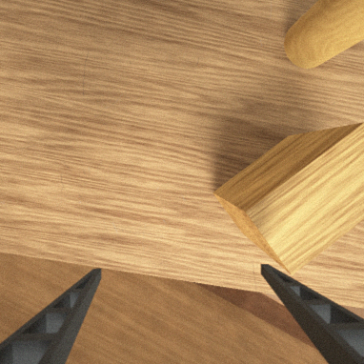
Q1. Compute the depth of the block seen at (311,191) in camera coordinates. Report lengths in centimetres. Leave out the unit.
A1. 12.2

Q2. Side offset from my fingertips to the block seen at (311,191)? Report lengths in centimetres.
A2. 7.4 right

